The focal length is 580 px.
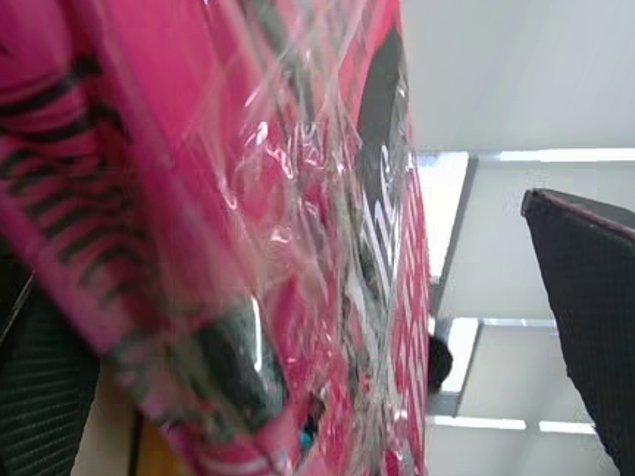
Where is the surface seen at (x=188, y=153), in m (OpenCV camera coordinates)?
(-0.014, -0.009, 0.060)

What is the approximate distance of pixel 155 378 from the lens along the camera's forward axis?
0.071 meters

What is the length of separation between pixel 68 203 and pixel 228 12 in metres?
0.028

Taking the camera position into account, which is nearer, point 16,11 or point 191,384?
point 16,11

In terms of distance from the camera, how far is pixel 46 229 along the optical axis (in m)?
0.059

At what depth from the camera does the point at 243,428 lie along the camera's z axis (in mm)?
70

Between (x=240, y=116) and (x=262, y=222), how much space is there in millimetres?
13

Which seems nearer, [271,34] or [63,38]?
[63,38]

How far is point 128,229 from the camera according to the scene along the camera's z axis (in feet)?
0.194

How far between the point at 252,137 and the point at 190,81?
0.012 metres

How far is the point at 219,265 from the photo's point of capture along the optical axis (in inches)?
2.38

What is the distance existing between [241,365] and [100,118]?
3.2cm

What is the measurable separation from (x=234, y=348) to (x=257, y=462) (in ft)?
0.054

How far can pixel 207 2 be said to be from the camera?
0.060 metres

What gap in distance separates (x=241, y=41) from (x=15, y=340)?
43 millimetres

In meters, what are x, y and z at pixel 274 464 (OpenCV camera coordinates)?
(-0.005, 0.028, 0.073)

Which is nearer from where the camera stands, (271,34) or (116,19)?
(116,19)

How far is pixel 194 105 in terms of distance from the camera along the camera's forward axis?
0.060 meters

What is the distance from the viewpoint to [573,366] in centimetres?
9.3

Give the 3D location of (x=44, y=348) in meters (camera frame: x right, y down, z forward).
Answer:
(-0.033, 0.014, 0.069)

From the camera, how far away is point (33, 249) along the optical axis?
60mm
